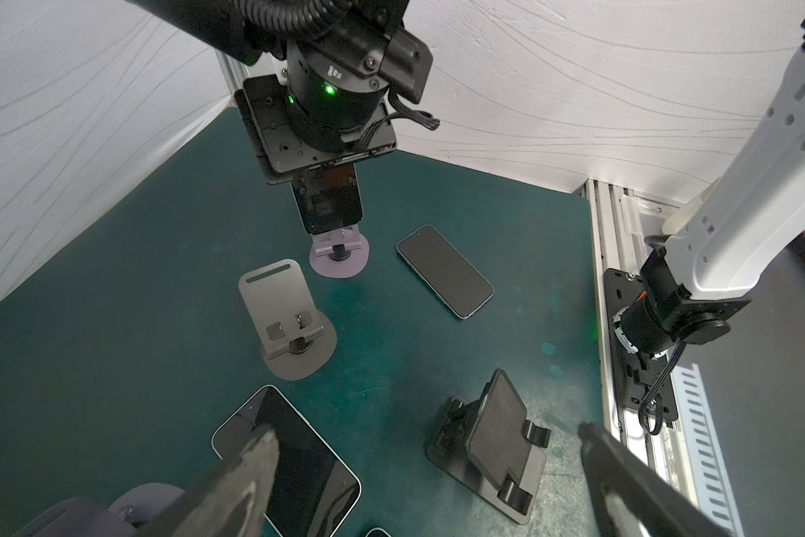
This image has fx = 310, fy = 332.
Query: in the frame, does the grey round-foot metal stand located at (293,367) sit left or right of the black stand located at (487,444)?
Result: Left.
Query: For the grey round-foot metal stand located at (293,367) to reach the black stand located at (487,444), which depth direction relative to the camera is needed: farther or closer?
Result: Closer.
Query: which direction in depth does the phone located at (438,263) travel to get to the black stand located at (487,444): farther from the camera or closer to it?
Result: Closer.
Query: Which horizontal direction in the frame leads the grey round-foot metal stand located at (293,367) to the phone?
Result: Right.
Query: Toward the grey round-foot metal stand located at (293,367), does the phone need to move up or down in the image?
Result: Down.
Query: To place the black stand located at (487,444) at the phone, would a person move it down or up in the picture?
Result: Up.
